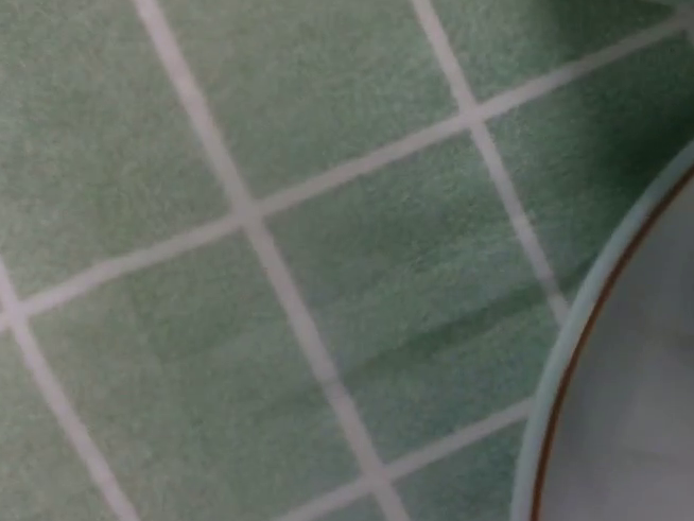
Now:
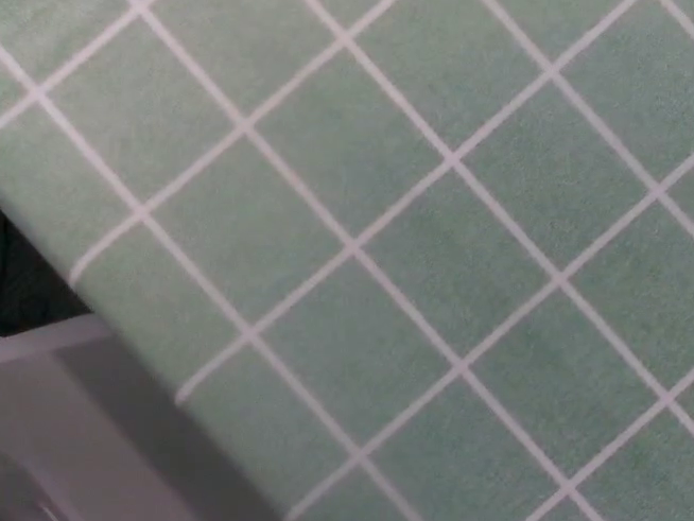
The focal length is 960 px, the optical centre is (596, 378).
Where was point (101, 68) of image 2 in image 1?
out of view
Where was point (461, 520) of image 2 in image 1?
out of view
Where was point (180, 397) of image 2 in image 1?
out of view
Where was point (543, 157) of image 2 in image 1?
out of view
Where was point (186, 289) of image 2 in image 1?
out of view
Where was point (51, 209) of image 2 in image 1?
out of view
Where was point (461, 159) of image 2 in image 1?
out of view
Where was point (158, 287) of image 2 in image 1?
out of view
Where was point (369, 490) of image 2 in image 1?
out of view
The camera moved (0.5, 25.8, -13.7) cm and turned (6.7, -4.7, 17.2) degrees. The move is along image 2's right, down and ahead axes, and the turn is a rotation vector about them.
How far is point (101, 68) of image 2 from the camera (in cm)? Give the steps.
Match in image 1: out of view, so can't triangulate
Estimated depth: about 28.7 cm
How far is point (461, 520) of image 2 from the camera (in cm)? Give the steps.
Match in image 1: out of view, so can't triangulate
Estimated depth: about 28.3 cm
